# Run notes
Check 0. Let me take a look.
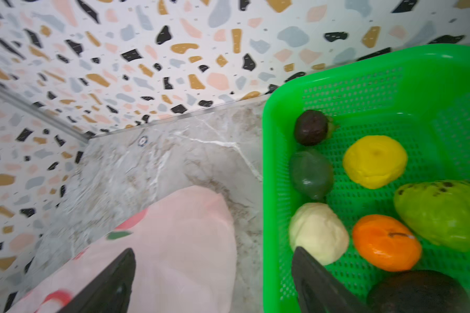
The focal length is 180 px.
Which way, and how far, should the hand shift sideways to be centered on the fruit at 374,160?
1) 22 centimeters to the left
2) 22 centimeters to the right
2
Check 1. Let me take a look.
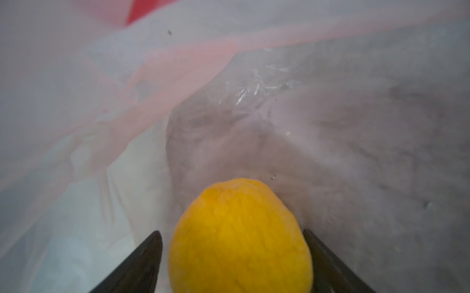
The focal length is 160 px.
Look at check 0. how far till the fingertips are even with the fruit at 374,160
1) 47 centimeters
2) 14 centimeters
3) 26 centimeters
2
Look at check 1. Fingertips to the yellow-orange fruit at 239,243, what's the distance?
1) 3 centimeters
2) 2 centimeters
1
